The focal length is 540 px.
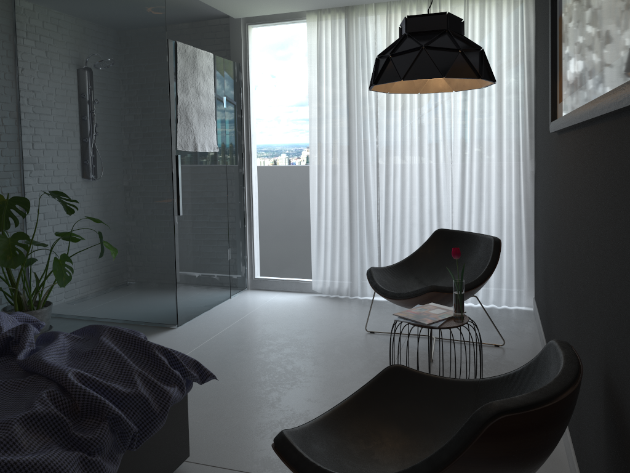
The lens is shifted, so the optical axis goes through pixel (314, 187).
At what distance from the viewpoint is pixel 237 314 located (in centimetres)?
432

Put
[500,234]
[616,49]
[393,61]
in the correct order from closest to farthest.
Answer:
[616,49] → [393,61] → [500,234]

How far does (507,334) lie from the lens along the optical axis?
3710mm

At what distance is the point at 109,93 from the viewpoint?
4.07 meters

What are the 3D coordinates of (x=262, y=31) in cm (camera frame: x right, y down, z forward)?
(-48, -143, 499)

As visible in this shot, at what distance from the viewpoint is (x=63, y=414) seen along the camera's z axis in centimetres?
156

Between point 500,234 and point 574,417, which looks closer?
point 574,417

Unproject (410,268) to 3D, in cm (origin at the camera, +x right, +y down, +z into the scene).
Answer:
(69, 58, 394)

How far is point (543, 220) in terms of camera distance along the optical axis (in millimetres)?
3450

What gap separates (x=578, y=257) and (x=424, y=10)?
9.77 feet

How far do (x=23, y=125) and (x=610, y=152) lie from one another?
4279 millimetres

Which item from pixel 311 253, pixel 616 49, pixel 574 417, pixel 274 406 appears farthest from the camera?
pixel 311 253

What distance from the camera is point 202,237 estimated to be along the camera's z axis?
4335 mm

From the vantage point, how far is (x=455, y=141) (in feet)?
14.4

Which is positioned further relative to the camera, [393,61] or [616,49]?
[393,61]

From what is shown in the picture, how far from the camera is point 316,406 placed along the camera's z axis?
271 cm

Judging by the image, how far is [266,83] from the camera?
501cm

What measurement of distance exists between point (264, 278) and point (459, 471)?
3.99 meters

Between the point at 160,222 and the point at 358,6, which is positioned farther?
the point at 358,6

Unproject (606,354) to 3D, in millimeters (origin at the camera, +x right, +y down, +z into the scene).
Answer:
(787, 448, 1465)

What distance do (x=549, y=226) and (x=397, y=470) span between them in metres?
1.89

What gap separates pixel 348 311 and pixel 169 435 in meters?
2.41

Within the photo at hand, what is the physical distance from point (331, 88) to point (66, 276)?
8.26ft
